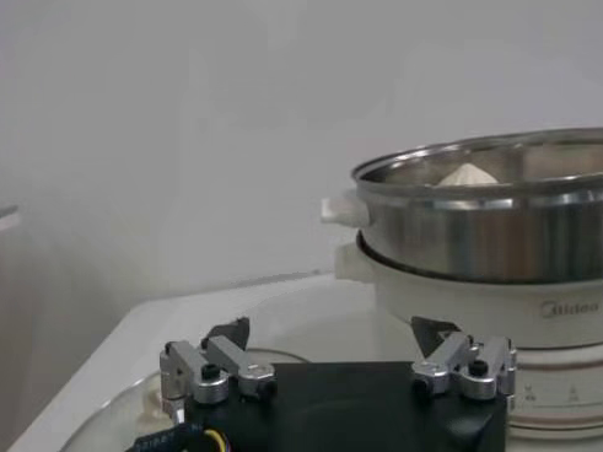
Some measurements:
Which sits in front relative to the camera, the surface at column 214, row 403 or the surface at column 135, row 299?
surface at column 214, row 403

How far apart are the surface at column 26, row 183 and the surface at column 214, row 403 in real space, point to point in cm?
72.0

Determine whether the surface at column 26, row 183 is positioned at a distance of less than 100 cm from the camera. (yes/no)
Yes

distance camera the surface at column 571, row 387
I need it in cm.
29.2

